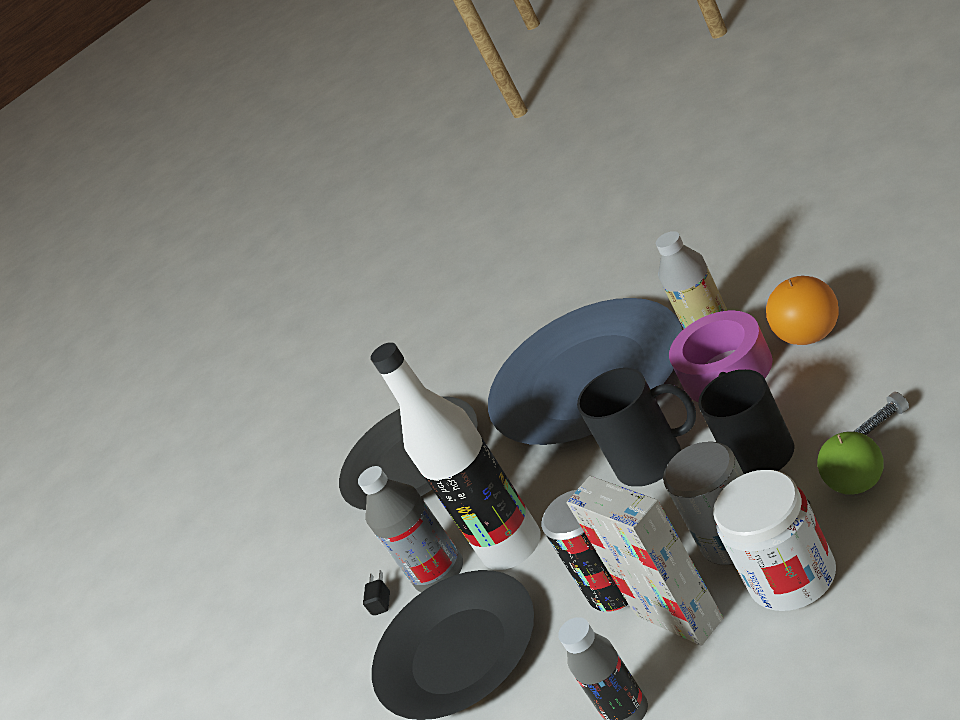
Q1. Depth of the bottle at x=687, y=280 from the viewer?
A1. About 1.54 meters

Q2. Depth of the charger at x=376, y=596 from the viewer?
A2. About 1.47 meters

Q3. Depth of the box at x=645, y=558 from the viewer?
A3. About 1.18 meters

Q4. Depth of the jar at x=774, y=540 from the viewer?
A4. About 1.16 meters

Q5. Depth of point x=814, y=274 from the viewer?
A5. About 1.59 meters

